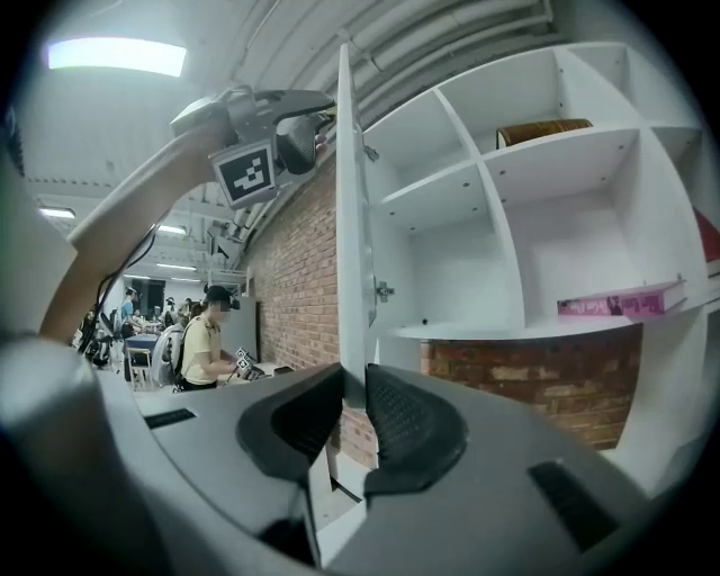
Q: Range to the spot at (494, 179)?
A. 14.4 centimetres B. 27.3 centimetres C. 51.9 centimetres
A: B
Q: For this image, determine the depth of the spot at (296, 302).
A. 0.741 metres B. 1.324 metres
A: B
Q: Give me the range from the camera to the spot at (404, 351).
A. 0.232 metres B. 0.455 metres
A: B
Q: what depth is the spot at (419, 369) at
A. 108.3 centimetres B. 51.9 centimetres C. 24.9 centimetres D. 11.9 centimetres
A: B
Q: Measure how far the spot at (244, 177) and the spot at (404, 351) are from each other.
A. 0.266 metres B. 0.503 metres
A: B
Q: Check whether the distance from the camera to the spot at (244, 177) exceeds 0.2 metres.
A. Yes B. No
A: B
